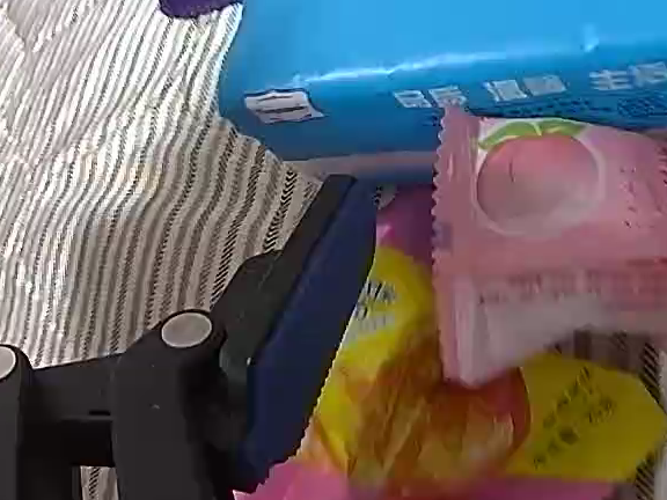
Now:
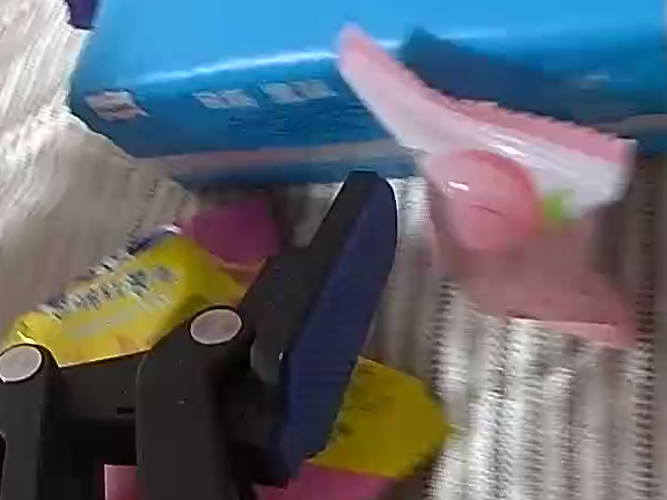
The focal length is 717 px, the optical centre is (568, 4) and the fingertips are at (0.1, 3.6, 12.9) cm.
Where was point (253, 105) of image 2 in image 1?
[461, 103]
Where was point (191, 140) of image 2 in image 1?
[365, 140]
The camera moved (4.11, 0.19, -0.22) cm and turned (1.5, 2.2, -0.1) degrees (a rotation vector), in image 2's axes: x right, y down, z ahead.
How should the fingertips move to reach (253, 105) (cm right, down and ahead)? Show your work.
In image 1: (461, 103)
Lens distortion: too large to triangulate
Estimated depth ≈ 14.2 cm
Right of the camera ≈ -6.8 cm
Down from the camera ≈ 2.2 cm
Offset = (right, down, depth) − fingertips = (-6.8, 2.2, 14.2) − (0.1, 3.6, 12.9) = (-6.9, -1.4, 1.3) cm
Between the fingers? no
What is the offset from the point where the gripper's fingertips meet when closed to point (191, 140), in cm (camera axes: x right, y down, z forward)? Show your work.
In image 1: (365, 140)
Lens distortion: too large to triangulate
Estimated depth ≈ 15.9 cm
Right of the camera ≈ -9.4 cm
Down from the camera ≈ 3.4 cm
Offset = (right, down, depth) − fingertips = (-9.4, 3.4, 15.9) − (0.1, 3.6, 12.9) = (-9.5, -0.2, 3.0) cm
Between the fingers? no
